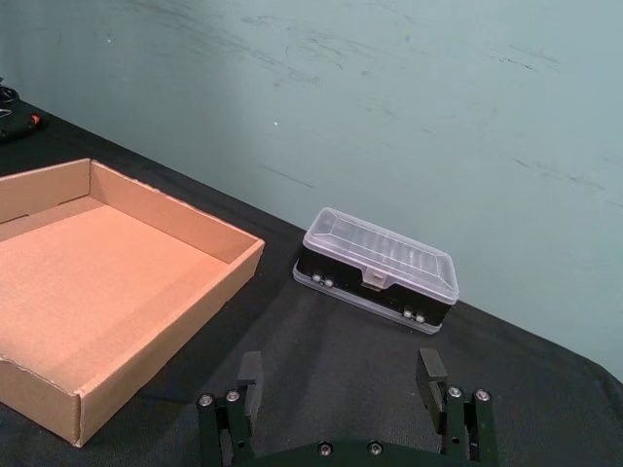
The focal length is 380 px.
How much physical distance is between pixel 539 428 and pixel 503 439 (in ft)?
0.154

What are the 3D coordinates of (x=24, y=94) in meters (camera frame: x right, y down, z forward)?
(-0.690, -0.337, 0.917)

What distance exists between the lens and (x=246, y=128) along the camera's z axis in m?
0.750

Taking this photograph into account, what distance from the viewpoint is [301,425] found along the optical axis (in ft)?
0.806

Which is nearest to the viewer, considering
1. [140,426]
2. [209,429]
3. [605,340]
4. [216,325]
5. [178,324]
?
[209,429]

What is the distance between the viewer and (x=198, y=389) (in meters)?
0.242

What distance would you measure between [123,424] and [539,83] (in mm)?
654

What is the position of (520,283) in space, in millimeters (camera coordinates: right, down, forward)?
(375, 88, 681)

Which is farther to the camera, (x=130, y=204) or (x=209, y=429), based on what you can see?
(x=130, y=204)

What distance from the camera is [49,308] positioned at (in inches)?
10.13

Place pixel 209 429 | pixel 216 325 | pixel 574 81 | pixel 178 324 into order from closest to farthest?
pixel 209 429 → pixel 178 324 → pixel 216 325 → pixel 574 81

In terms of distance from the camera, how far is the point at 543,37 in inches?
21.29

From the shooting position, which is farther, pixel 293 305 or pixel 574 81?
pixel 574 81

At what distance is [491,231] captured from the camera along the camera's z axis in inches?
26.13

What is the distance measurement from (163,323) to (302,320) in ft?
0.451

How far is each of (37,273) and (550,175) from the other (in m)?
0.673

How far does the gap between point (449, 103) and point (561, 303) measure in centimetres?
40.1

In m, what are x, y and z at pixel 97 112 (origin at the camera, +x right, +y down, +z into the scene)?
(-0.482, -0.276, 0.860)

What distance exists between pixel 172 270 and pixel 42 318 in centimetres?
10.4

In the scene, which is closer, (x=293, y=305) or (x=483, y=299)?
(x=293, y=305)

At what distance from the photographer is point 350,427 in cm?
25.7

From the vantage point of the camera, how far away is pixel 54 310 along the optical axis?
25.7 centimetres

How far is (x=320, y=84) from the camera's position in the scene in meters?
0.671
